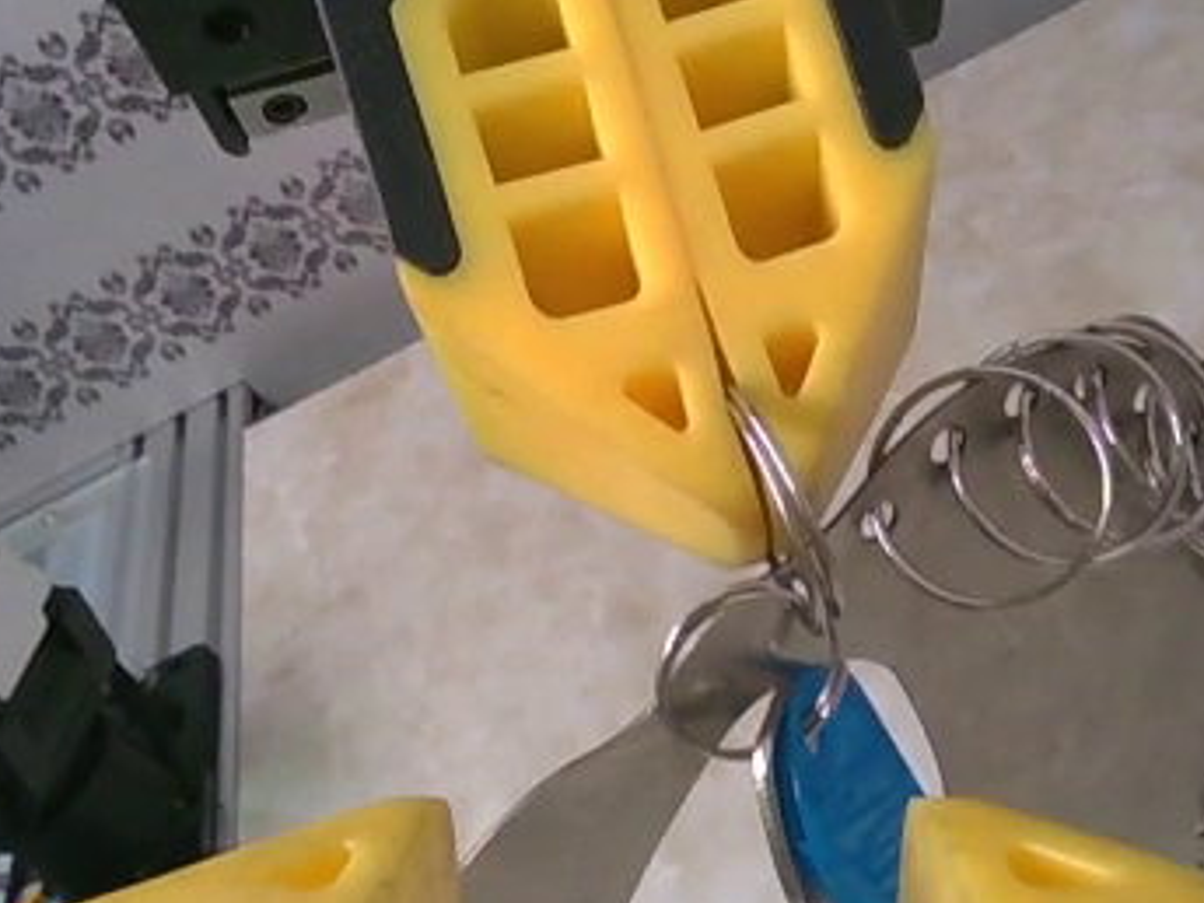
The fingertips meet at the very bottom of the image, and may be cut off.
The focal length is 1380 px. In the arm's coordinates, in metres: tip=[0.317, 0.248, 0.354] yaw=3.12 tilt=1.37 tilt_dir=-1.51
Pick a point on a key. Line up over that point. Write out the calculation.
Key: at (838, 799)
Spot straight below the gripper: below the picture
Offset right in the picture ≈ 0.002 m
Offset up in the picture ≈ 0.025 m
Picture right, in the arm's axes = (cos(yaw), sin(yaw)) = (cos(3.12), sin(3.12)) = (-1.000, 0.022)
Picture up, in the arm's axes = (-sin(yaw), cos(yaw)) = (-0.022, -1.000)
Move = offset right × picture right + offset up × picture up = 0.002 × (-1.000, 0.022) + 0.025 × (-0.022, -1.000) = (-0.003, -0.025) m
New position = tip + move = (0.317, 0.248) + (-0.003, -0.025) = (0.314, 0.223) m
Length of the move = √((-0.003)² + (-0.025)²) = 0.025 m
Lined up before the move (within 0.02 m)? 0.025 ≥ 0.02, so no
